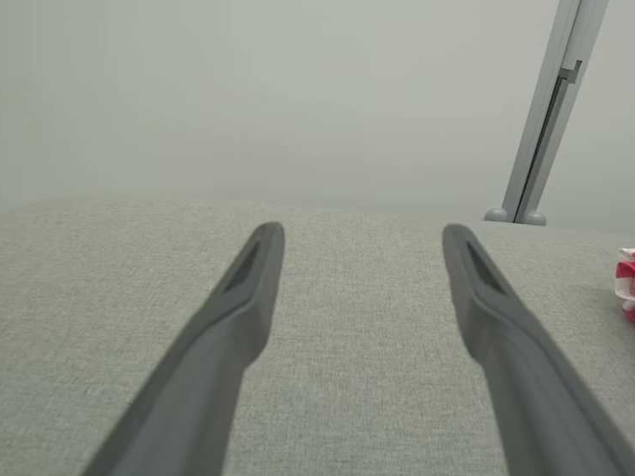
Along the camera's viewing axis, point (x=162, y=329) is 0.279 m out.
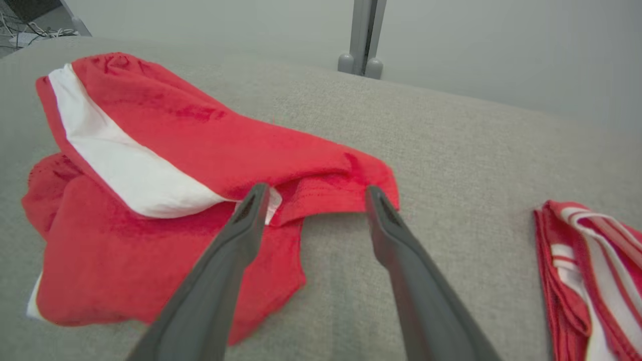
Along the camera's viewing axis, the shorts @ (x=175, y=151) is 0.176 m out.
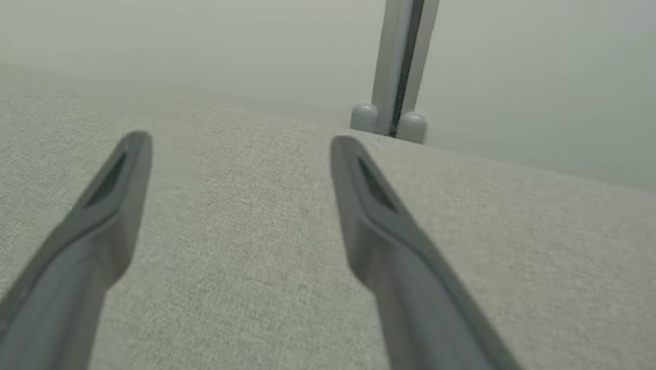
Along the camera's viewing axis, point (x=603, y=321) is 0.275 m out.
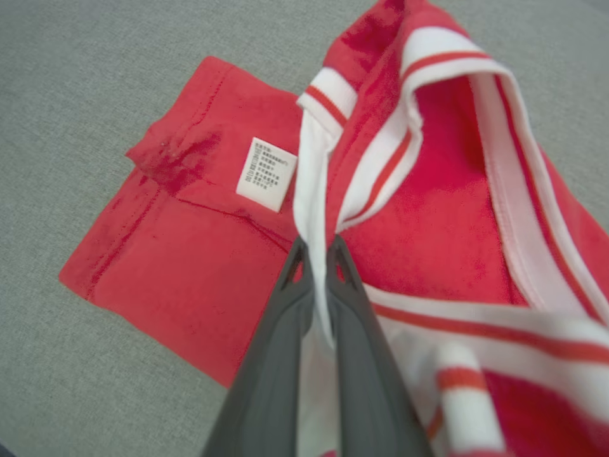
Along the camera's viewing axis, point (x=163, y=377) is 0.166 m out.
